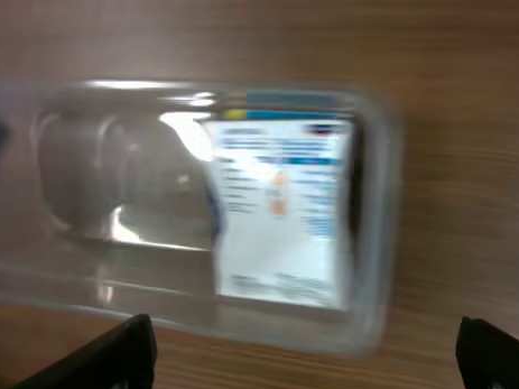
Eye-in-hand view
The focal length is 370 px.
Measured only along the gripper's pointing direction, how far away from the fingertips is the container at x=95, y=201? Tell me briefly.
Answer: Close to 21.3 cm.
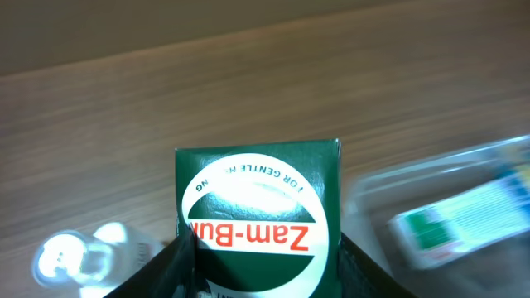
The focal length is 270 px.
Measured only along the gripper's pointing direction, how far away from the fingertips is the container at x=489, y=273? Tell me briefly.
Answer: Close to 11.1 cm.
